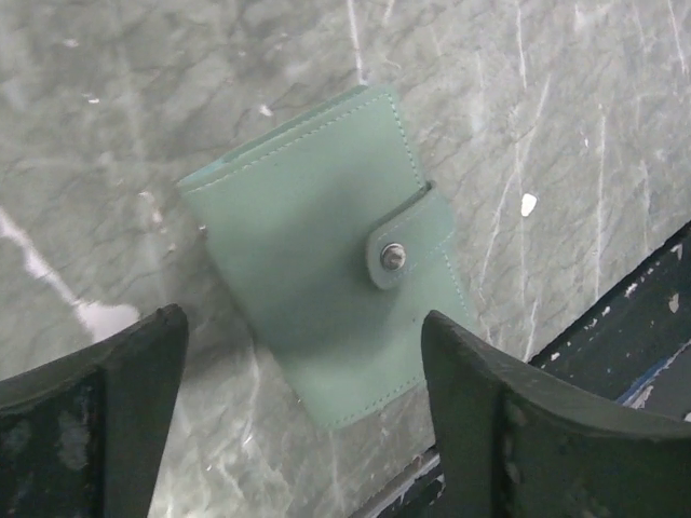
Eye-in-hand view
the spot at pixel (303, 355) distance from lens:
6.4 inches
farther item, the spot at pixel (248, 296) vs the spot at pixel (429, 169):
the spot at pixel (429, 169)
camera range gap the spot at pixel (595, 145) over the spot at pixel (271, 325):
2.7 inches
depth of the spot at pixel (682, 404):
11.6 inches
